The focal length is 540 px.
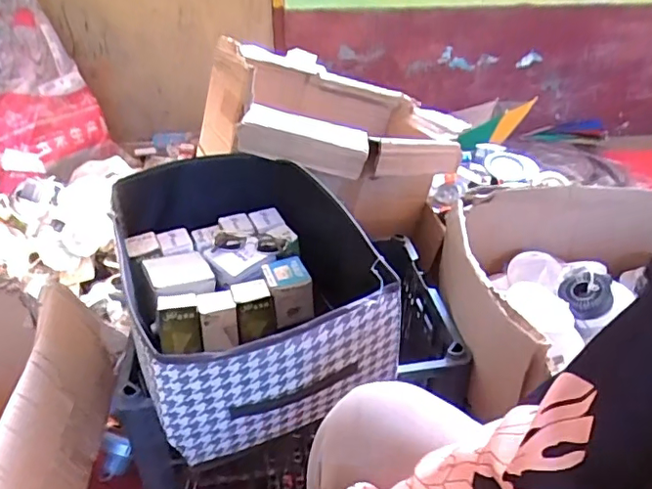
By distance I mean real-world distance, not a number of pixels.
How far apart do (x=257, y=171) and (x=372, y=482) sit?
0.628 m

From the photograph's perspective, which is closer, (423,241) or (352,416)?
(352,416)

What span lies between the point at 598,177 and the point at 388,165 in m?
1.149

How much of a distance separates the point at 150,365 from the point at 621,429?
448 millimetres

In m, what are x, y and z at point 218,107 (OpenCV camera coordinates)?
(-0.220, -0.282, 1.117)

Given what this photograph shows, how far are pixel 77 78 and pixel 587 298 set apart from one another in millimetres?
1767

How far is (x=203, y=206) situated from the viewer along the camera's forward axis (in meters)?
0.988

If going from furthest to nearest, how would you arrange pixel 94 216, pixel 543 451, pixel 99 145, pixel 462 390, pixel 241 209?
1. pixel 99 145
2. pixel 94 216
3. pixel 241 209
4. pixel 462 390
5. pixel 543 451

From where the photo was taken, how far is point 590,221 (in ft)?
3.348

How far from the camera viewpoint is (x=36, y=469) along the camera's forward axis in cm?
59.6

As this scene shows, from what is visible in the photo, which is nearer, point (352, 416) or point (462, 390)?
point (352, 416)

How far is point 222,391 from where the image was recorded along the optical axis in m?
0.575

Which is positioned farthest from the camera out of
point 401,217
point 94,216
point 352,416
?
point 94,216

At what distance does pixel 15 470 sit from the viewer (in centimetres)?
56.6

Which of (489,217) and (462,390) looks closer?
(462,390)

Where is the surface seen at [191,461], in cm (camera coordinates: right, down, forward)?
(-15.7, 25.2, 63.3)

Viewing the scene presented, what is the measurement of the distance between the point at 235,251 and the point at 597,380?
0.684 meters

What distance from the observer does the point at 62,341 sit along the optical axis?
0.736m

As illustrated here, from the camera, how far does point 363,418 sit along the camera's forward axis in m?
0.438

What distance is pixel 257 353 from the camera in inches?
21.84

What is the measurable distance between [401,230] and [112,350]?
61.8cm

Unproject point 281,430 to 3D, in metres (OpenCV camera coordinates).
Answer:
(-0.054, 0.224, 0.655)

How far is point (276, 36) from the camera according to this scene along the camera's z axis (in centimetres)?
265.6
